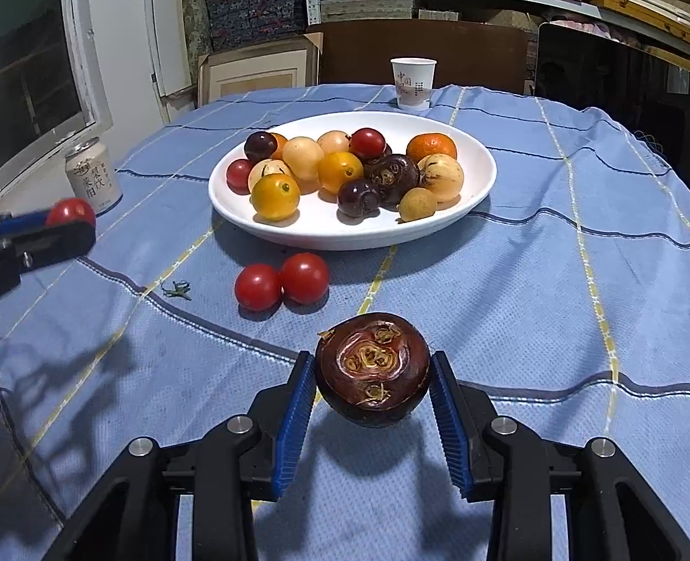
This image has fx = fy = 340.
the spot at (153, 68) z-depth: 1.18m
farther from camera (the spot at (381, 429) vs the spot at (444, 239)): the spot at (444, 239)
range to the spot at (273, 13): 1.22m
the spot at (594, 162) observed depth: 0.32m
